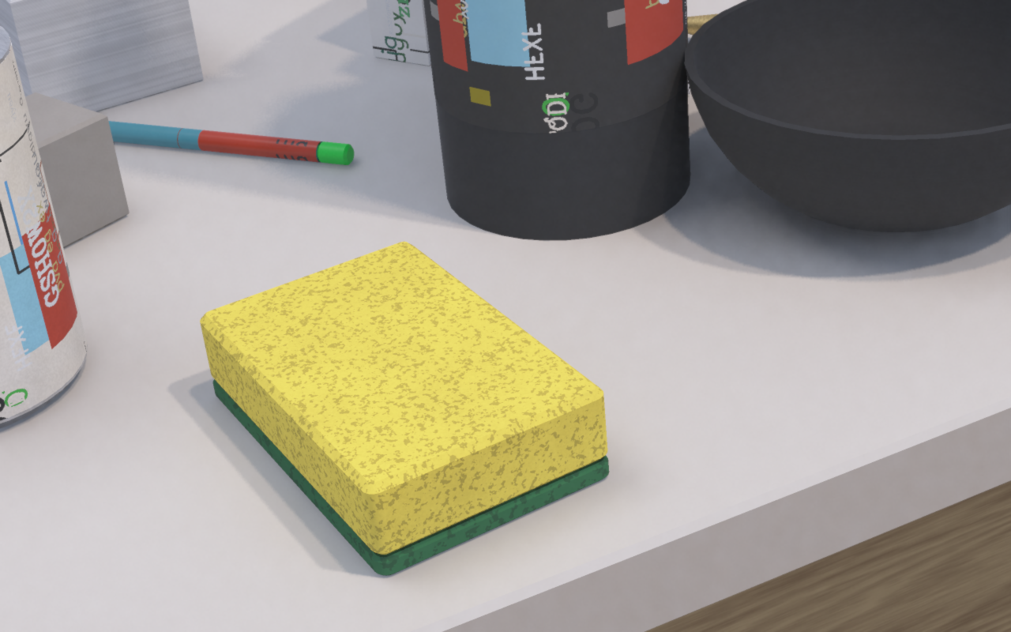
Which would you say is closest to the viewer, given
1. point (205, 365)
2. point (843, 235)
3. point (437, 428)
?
point (437, 428)

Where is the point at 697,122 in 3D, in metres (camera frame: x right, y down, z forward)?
(0.073, -0.074, 0.641)

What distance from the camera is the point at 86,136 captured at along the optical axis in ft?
1.933

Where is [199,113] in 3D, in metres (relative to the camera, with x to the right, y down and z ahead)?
(-0.126, -0.083, 0.691)

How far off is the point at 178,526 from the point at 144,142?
25.3cm

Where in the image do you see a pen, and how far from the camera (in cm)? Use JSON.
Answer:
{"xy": [232, 143], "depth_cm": 64.8}

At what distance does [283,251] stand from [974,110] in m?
0.249

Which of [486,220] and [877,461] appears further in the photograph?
[486,220]

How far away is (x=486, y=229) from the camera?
58.0 cm

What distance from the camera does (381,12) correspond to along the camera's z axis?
2.331 feet

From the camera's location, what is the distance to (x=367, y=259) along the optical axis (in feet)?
1.673

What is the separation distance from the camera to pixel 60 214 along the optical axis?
1.935 feet

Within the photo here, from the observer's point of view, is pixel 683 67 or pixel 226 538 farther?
pixel 683 67

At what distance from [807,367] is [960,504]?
969 millimetres

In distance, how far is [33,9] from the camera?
66.9 cm

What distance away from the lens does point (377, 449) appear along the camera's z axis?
424 mm

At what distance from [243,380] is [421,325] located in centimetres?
5.2

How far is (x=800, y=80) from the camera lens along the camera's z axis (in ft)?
2.008
